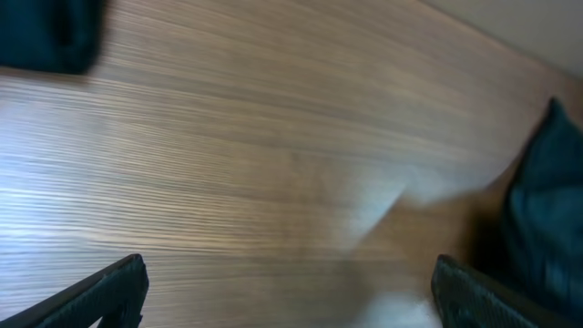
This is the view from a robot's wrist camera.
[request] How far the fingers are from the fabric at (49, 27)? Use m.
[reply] About 0.241 metres.
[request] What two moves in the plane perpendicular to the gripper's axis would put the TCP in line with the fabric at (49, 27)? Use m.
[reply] Left: 0.170 metres, up: 0.068 metres.
